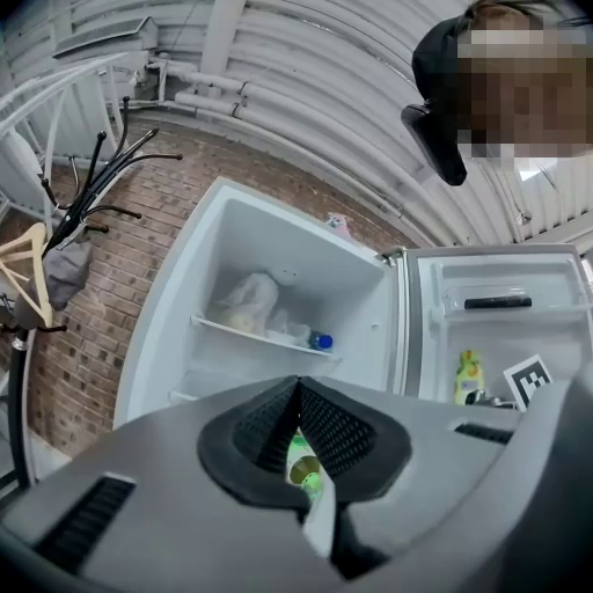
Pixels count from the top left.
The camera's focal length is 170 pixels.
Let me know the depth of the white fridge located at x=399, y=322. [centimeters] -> Approximately 35.6cm.
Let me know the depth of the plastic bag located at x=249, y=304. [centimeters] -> Approximately 51.8cm.
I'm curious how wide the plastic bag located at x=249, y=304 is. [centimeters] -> About 13.8cm, judging by the image.
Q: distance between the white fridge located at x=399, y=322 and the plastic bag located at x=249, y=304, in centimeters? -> Roughly 40.6cm in a straight line.
